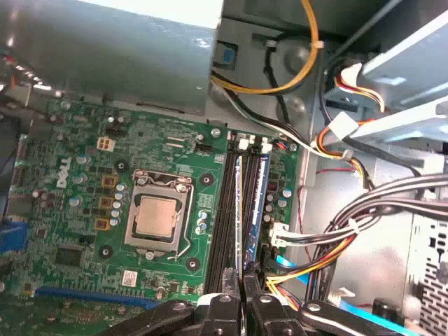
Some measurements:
Question: the CPU socket how wide
Tell me briefly.
Answer: The real-world width of the CPU socket is close to 5.2cm.

Question: the depth at the CPU socket? Tell me briefly.
Answer: The range from the camera to the CPU socket is 24.2cm.

